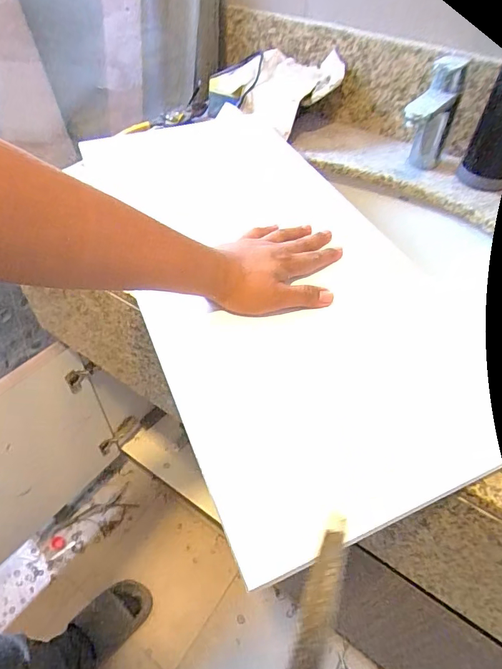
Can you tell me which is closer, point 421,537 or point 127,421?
point 421,537

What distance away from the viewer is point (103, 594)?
1026 millimetres

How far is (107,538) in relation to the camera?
44.93 inches

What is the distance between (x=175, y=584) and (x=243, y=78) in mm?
1149

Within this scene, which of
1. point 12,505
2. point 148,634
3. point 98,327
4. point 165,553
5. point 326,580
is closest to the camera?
point 326,580

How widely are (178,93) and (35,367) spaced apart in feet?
2.136

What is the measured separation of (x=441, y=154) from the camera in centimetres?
72.7

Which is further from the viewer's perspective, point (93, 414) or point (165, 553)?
point (165, 553)

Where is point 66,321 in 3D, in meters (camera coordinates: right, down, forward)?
(-0.299, -0.021, 0.687)

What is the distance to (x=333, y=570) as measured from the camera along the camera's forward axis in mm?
254

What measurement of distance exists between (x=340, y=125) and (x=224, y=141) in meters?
0.253

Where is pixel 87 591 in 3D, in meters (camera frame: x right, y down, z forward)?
(-0.406, 0.640, 1.057)

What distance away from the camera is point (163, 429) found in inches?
46.23

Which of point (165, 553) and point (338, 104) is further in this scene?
point (165, 553)

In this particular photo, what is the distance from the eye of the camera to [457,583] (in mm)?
472

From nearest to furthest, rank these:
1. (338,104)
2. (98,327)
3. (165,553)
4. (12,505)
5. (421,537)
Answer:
1. (421,537)
2. (98,327)
3. (338,104)
4. (12,505)
5. (165,553)

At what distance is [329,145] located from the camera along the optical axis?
82.1 centimetres

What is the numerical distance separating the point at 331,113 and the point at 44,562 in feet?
4.132

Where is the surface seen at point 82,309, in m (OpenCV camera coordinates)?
(-0.245, -0.036, 0.618)

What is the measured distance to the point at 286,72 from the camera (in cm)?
78.6

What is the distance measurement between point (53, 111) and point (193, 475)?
980 mm

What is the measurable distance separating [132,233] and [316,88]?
0.579 m

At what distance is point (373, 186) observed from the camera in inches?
28.88
